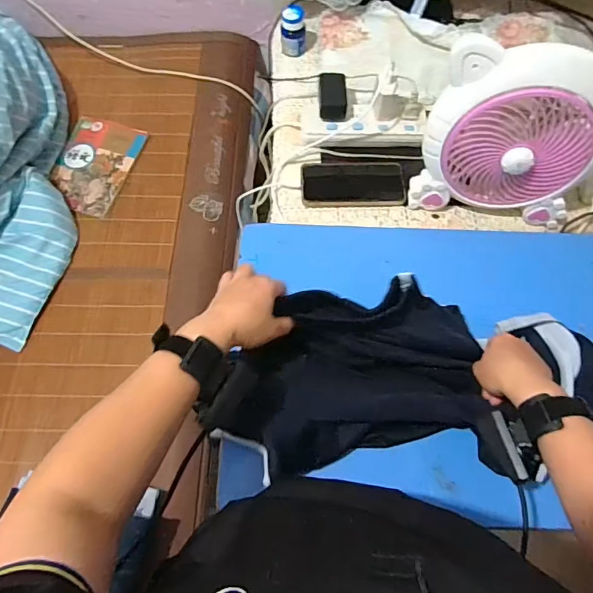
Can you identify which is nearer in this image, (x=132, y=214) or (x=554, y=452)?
(x=554, y=452)

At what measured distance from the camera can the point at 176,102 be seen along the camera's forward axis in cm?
116.9

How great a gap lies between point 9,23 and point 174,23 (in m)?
0.398

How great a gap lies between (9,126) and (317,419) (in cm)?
86.0

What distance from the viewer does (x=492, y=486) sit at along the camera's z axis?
52.6cm

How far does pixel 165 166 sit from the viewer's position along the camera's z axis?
1.102m

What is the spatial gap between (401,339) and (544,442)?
0.186 meters

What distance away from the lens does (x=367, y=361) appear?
0.545 m

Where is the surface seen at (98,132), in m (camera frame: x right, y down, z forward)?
(-0.481, -0.398, 1.117)

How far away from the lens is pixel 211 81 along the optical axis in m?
1.191

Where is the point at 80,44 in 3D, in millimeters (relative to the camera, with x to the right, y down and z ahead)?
(-556, -649, 1185)

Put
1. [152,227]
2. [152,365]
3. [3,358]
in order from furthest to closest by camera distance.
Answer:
[152,227] > [3,358] > [152,365]

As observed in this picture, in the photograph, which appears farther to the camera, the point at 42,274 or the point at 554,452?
the point at 42,274

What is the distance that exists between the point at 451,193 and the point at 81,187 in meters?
0.834

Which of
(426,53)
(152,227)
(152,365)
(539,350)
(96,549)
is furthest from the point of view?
(152,227)

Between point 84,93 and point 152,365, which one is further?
point 84,93

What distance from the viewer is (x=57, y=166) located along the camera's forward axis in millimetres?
1084

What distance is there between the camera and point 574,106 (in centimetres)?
53.2

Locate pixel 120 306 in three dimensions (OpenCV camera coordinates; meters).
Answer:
(-0.375, 0.021, 0.986)

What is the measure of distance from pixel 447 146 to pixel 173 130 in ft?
2.506

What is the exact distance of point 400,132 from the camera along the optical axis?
734mm

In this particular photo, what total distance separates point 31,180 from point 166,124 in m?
0.340

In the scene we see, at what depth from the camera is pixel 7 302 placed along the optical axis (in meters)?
0.955
